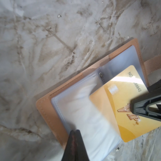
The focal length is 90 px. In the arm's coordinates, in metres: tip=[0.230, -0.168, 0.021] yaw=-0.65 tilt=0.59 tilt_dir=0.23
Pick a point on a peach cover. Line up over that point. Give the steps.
Peach cover: pixel (45, 111)
Going straight down, the gripper lands at: (71, 130)
Error right in the picture: about -0.029 m
Error up in the picture: about 0.025 m
Picture right, in the arm's axes = (cos(yaw), sin(yaw)) = (cos(-0.65), sin(-0.65)) = (0.796, -0.605)
Picture up, in the arm's axes = (-sin(yaw), cos(yaw)) = (0.605, 0.796)
Move = error right * picture right + error up * picture up = -0.029 * (0.796, -0.605) + 0.025 * (0.605, 0.796) = (-0.008, 0.037) m
New position = tip + move = (0.230, -0.168) + (-0.008, 0.037) = (0.222, -0.131) m
Distance to move = sqrt((-0.008)^2 + 0.037^2) = 0.038 m
Lined up before the move (within 0.02 m)? 0.038 >= 0.02, so no
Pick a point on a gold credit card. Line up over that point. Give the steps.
Gold credit card: pixel (126, 97)
Going straight down, the gripper lands at: (71, 130)
Error right in the picture: about 0.057 m
Error up in the picture: about 0.036 m
Picture right, in the arm's axes = (cos(yaw), sin(yaw)) = (cos(-0.65), sin(-0.65)) = (0.796, -0.605)
Picture up, in the arm's axes = (-sin(yaw), cos(yaw)) = (0.605, 0.796)
Move = error right * picture right + error up * picture up = 0.057 * (0.796, -0.605) + 0.036 * (0.605, 0.796) = (0.067, -0.006) m
New position = tip + move = (0.230, -0.168) + (0.067, -0.006) = (0.297, -0.174) m
Distance to move = sqrt(0.067^2 + (-0.006)^2) = 0.067 m
Lined up before the move (within 0.02 m)? 0.067 >= 0.02, so no
